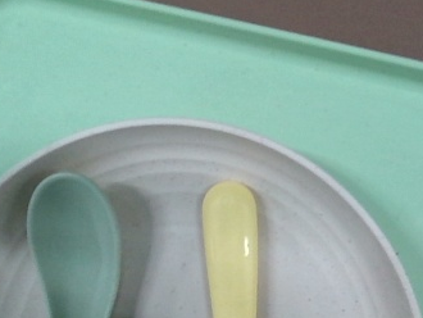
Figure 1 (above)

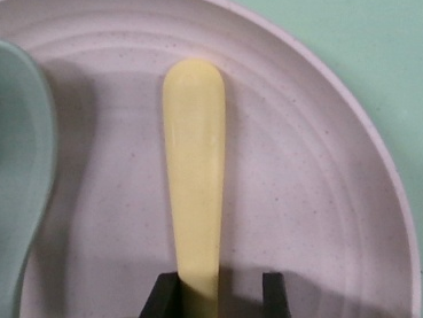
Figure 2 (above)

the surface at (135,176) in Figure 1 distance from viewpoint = 21 centimeters
